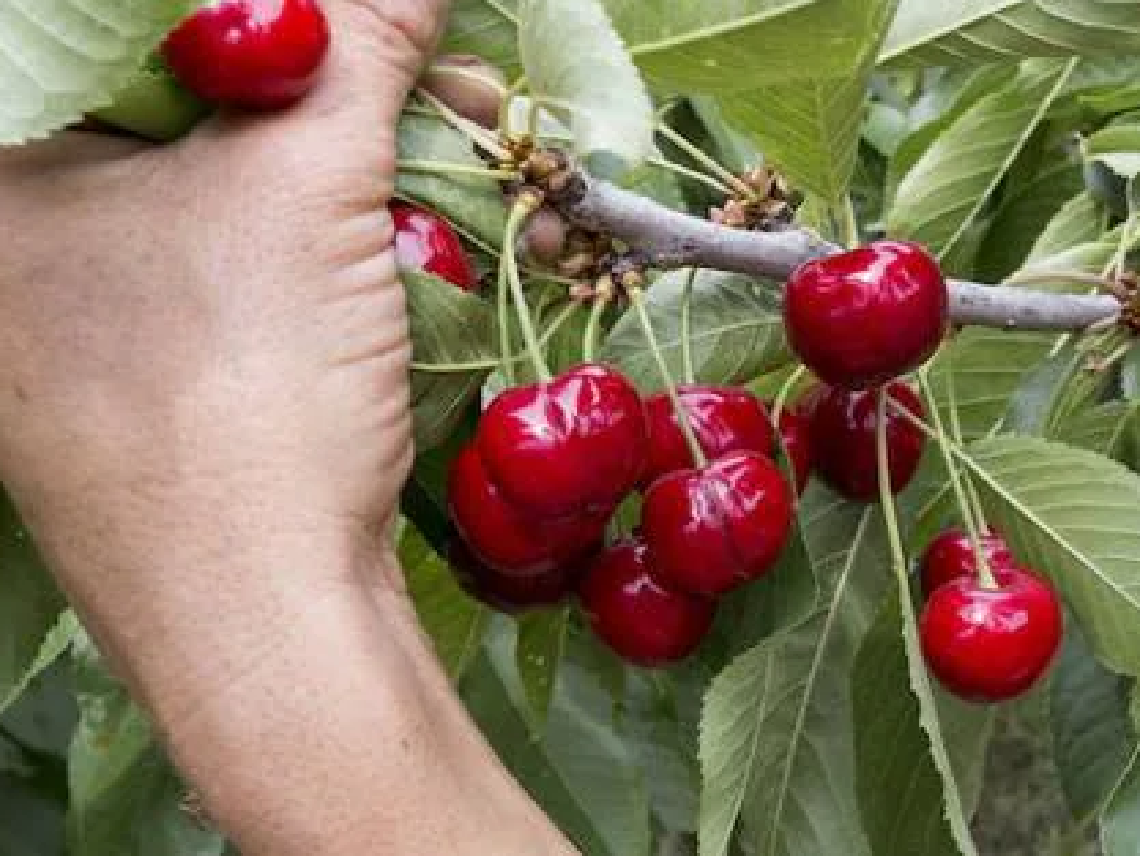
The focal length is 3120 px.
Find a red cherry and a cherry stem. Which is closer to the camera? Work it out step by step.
Red cherry: at (567, 441), depth ≈ 44.9 cm
Cherry stem: at (958, 488), depth ≈ 50.9 cm
Depths: 44.9 < 50.9
Answer: red cherry
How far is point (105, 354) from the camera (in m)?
0.45
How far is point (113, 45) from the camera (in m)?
0.40
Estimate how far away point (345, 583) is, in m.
0.46
